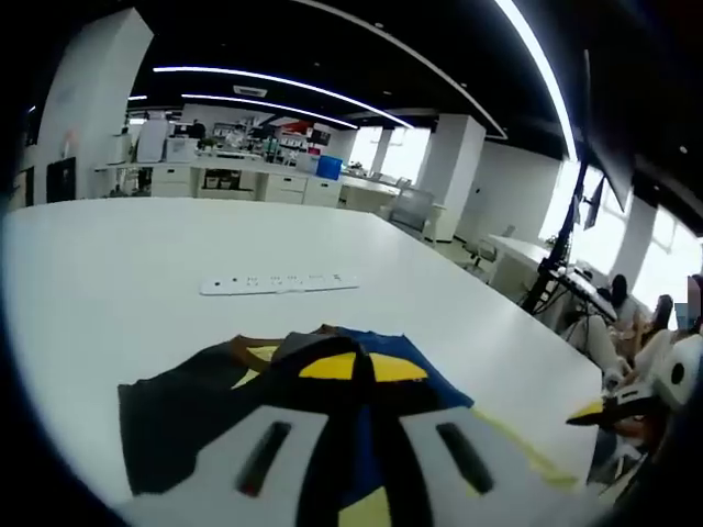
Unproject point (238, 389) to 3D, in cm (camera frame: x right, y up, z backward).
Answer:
(-12.0, -12.8, -17.9)

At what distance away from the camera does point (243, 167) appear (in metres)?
1.970

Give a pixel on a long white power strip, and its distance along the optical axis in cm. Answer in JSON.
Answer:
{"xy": [279, 283], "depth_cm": 38.2}

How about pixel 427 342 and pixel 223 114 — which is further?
pixel 223 114

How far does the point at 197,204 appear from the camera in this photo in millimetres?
635

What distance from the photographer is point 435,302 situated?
1.525 ft

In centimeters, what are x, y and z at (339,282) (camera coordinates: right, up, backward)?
(-4.0, -4.5, -44.4)

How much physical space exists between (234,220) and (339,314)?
0.455 metres

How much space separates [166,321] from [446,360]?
1.322ft

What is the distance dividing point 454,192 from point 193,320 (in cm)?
425.3

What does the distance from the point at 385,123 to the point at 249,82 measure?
11.900ft

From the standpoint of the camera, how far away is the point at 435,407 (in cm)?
6.6

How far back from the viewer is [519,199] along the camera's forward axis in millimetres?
3631

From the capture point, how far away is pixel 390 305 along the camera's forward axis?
16.32 inches

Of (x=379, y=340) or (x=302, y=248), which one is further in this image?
(x=302, y=248)

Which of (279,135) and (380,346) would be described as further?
(279,135)

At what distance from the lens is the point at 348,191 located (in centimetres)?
273.0

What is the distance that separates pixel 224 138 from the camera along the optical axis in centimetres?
445.8

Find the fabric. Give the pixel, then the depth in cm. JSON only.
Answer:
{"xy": [187, 406], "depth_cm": 13.7}
